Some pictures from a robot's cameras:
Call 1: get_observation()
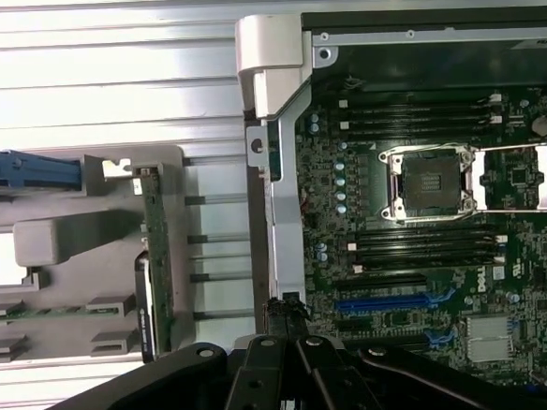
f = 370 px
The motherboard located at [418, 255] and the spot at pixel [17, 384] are 0.431 m apart.
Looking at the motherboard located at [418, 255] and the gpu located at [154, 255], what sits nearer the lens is the gpu.
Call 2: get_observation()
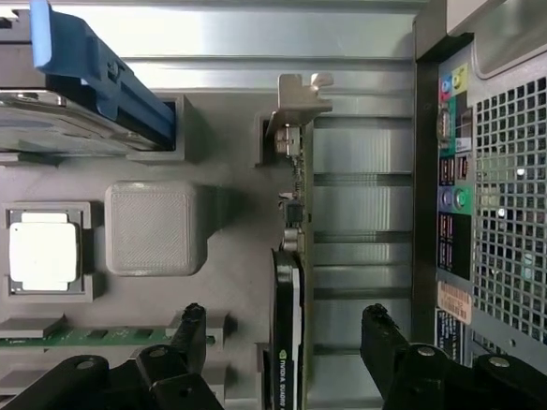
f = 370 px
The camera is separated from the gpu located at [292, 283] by 0.175 m.
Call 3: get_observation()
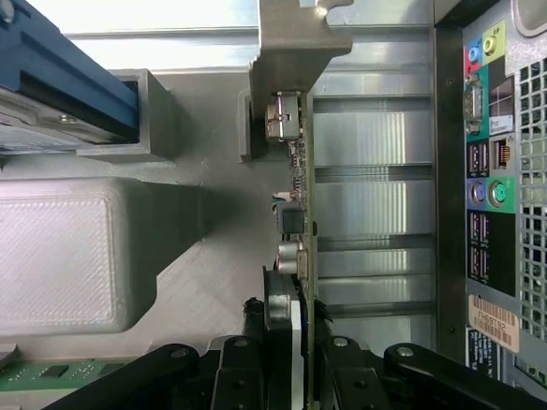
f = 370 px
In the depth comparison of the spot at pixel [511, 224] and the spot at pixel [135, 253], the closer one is the spot at pixel [135, 253].
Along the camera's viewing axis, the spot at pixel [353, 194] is 0.214 m out.
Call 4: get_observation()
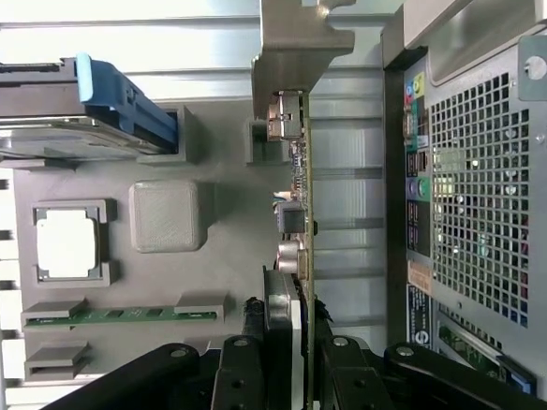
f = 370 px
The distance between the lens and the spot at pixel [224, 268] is 0.289 m.
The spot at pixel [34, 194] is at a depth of 0.277 m.
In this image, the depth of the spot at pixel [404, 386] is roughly 0.097 m.
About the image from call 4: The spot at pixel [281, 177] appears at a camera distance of 0.287 m.
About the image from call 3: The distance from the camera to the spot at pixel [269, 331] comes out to 0.117 m.
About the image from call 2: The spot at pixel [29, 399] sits 0.077 m from the camera.
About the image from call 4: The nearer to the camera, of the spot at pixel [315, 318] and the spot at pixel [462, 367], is the spot at pixel [462, 367].
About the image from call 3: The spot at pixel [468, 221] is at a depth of 0.196 m.
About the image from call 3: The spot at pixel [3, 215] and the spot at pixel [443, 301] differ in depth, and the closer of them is the spot at pixel [3, 215].
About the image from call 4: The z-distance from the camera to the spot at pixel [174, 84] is 0.285 m.
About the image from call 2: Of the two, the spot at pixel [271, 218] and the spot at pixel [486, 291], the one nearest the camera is the spot at pixel [486, 291].
